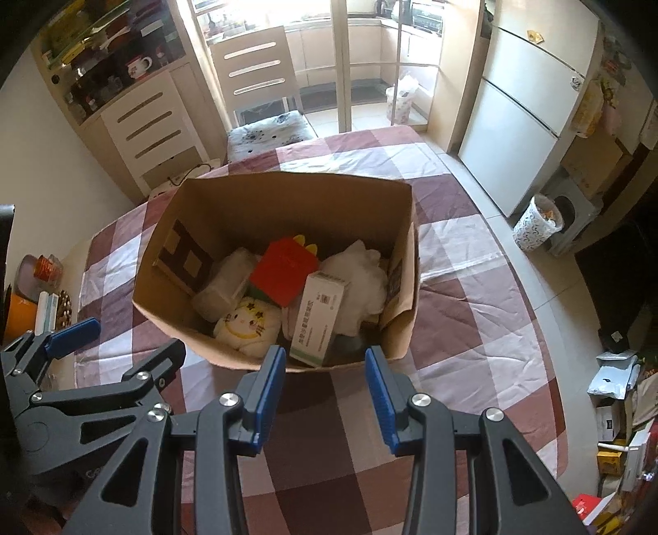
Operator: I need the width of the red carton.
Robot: 5.0cm
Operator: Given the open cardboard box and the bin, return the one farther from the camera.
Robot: the bin
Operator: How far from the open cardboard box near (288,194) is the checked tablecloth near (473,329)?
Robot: 29.2cm
